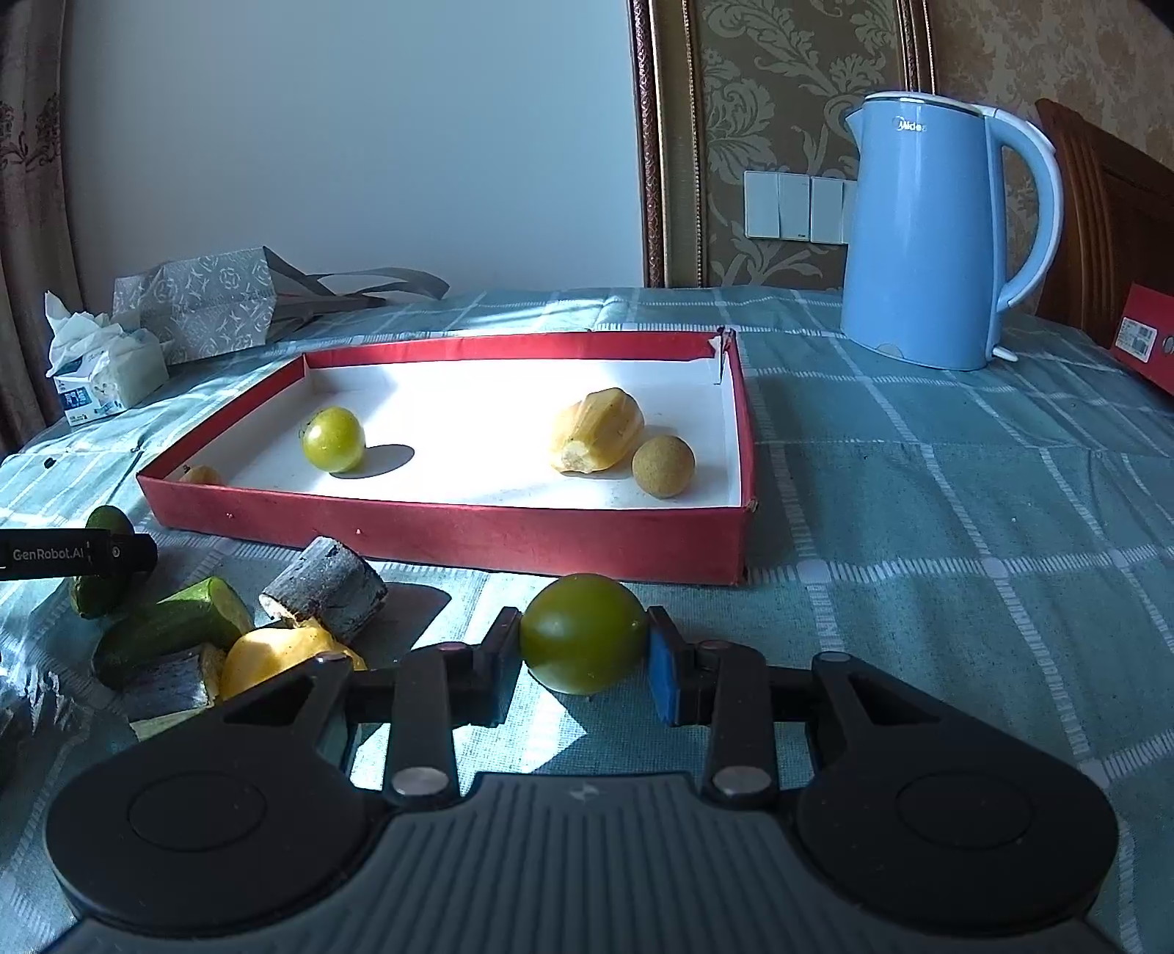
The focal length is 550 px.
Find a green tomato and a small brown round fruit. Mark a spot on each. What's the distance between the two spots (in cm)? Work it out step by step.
Green tomato: at (583, 632), depth ~ 12.2 cm
Small brown round fruit: at (662, 466), depth ~ 23.0 cm
Difference in the image plane ~ 5.4 cm
Depth difference = 23.0 - 12.2 = 10.8 cm
Distance = sqrt(difference in the image plane**2 + depth difference**2) = sqrt(5.4**2 + 10.8**2) = 12.1 cm
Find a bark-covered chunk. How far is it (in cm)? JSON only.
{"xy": [326, 587], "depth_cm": 16.7}
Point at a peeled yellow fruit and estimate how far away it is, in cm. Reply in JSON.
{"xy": [599, 428], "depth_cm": 25.3}
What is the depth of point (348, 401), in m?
0.365
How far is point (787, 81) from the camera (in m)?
0.518
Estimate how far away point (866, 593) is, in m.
0.185
